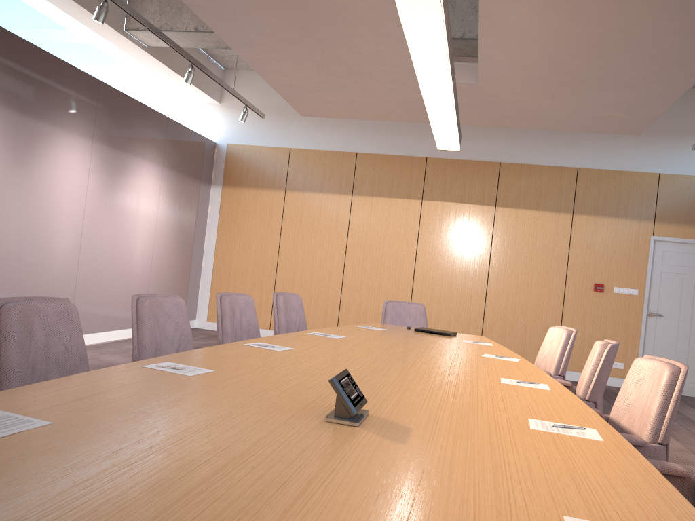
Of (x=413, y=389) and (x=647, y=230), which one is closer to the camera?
(x=413, y=389)

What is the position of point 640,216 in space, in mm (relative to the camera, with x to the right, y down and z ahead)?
(4110, -624, 8446)

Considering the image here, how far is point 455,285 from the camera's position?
29.3 feet

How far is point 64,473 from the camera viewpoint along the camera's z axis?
120cm

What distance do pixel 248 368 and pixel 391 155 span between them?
7.03 meters

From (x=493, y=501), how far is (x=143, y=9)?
730 centimetres

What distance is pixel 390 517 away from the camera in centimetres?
117

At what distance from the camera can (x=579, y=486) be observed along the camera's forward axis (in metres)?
1.48

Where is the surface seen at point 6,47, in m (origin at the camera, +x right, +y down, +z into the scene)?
(-3.10, -1.93, 5.47)

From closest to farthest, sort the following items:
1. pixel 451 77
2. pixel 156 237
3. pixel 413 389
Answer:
pixel 413 389
pixel 451 77
pixel 156 237

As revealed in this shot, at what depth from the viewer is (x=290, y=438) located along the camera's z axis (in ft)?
5.30

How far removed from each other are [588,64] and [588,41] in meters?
0.49

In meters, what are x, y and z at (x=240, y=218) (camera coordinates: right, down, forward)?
(-1.72, -0.67, 9.70)

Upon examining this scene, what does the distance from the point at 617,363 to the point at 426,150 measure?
4102mm

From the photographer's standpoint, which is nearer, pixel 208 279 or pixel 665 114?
pixel 665 114

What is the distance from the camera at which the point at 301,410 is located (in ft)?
6.39

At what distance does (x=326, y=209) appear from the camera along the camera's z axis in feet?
30.9

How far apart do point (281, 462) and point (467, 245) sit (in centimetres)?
779

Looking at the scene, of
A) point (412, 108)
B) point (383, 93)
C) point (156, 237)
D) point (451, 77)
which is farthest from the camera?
point (156, 237)

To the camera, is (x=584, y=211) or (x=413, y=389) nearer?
(x=413, y=389)

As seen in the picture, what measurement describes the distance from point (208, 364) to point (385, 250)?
6.75 meters

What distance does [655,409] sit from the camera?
274 cm

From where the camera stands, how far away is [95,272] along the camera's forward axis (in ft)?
23.3
